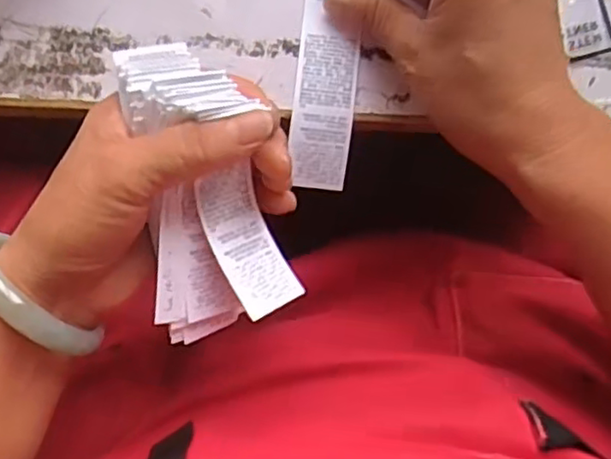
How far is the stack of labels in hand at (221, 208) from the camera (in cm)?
27.3
